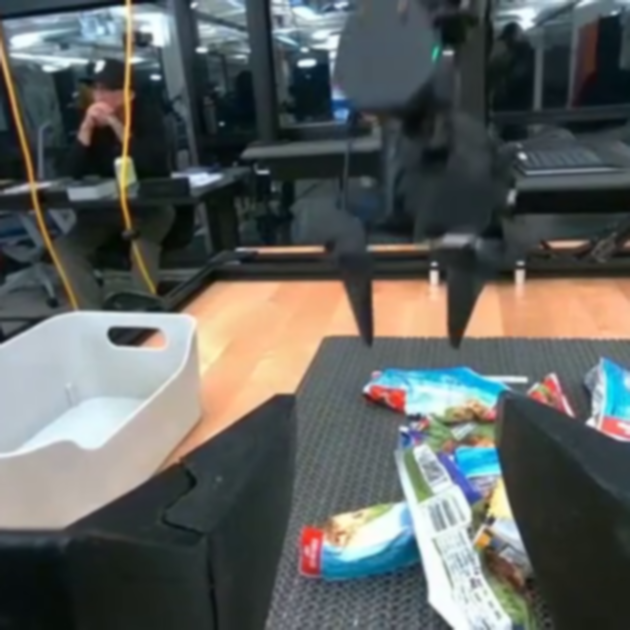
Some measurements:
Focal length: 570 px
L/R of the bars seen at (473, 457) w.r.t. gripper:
right
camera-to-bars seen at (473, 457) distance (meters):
0.36
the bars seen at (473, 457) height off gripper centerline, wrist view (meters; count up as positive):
-0.15
